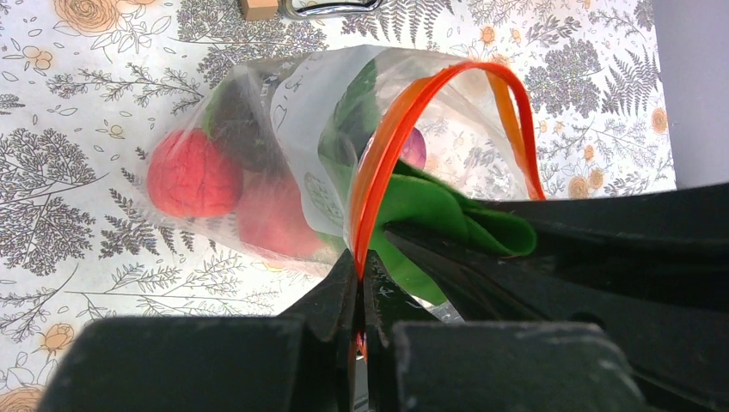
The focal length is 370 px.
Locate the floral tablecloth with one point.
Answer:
(78,249)

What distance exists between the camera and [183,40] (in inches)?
11.86

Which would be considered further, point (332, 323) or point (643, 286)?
point (643, 286)

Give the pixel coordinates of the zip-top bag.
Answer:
(287, 103)

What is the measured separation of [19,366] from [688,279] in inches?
15.20

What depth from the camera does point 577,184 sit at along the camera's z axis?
0.497 m

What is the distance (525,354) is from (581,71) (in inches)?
22.76

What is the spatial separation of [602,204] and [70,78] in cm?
34.6

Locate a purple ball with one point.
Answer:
(415, 148)

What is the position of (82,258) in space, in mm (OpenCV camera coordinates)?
(-214, 37, 276)

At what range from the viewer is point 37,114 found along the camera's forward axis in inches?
10.39

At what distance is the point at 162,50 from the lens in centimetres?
29.5

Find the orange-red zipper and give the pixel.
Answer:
[383,164]

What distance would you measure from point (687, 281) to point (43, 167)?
0.367m

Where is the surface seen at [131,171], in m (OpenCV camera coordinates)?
(-0.184, -0.030, 0.288)

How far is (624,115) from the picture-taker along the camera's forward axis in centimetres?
53.6

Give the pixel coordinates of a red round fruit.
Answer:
(193, 172)

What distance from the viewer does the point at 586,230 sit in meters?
0.112

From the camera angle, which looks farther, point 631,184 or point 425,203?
point 631,184

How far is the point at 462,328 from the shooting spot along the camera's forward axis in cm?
3.4

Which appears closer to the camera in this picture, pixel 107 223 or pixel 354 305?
pixel 354 305

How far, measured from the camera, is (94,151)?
0.278 meters
